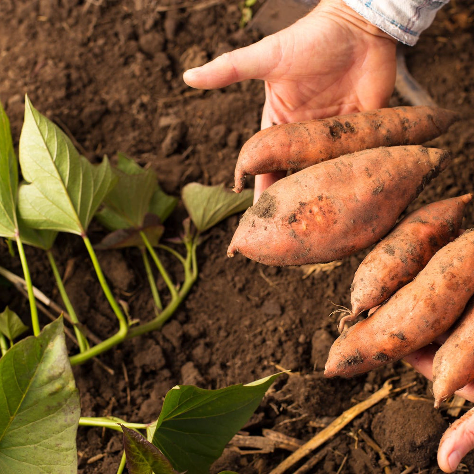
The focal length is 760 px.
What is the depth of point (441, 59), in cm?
72.6
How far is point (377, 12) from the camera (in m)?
0.548
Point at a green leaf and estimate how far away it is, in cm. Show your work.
Position in the image: (58, 177)
Endpoints: (25, 98), (82, 233)
Size in pixels = √((82 − 25)² + (233 − 98)²) = 147 px
Actual size ≈ 10.8 cm
Distance = focal length × actual size / size in pixels = 760 × 10.8 / 147 = 55.8 cm
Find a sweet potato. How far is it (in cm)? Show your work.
Position in the image: (338, 138)
Endpoints: (237, 159), (455, 113)
Size in pixels = √((455 − 237)² + (159 − 113)²) = 223 px
Actual size ≈ 15.4 cm
Distance = focal length × actual size / size in pixels = 760 × 15.4 / 223 = 52.5 cm
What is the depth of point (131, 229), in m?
0.592
